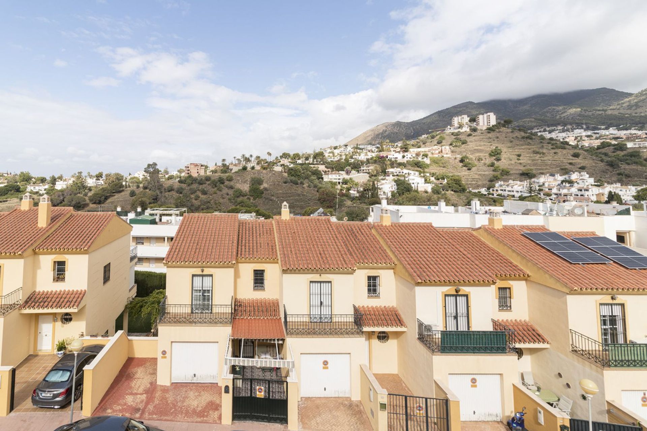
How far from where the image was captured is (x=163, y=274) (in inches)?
1287

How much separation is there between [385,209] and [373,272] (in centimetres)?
599

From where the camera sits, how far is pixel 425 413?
473 inches

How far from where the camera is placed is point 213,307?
15094 millimetres

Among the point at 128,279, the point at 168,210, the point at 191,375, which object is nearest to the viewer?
the point at 191,375

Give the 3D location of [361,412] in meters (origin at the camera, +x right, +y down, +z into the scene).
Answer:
(1.59, 8.18, 12.91)

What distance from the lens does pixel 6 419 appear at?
11.3m

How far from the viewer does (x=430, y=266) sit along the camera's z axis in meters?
14.7

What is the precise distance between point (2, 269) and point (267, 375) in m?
14.1

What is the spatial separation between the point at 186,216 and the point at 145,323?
37.2 ft

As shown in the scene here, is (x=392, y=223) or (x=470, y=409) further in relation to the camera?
(x=392, y=223)

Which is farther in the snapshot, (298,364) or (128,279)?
(128,279)

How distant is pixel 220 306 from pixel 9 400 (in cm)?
798

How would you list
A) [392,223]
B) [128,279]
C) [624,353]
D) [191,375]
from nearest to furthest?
1. [624,353]
2. [191,375]
3. [392,223]
4. [128,279]

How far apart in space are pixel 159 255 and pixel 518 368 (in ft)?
123

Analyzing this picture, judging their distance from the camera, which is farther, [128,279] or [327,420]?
[128,279]

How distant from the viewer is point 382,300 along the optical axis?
636 inches

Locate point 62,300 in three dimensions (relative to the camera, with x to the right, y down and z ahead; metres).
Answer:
(-13.27, 4.32, 15.78)

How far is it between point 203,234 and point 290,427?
1039 centimetres

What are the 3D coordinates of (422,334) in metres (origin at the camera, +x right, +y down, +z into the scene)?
(4.26, 5.10, 13.36)

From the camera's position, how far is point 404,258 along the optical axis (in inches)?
605

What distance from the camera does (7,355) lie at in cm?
1453

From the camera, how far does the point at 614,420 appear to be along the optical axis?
11188 millimetres
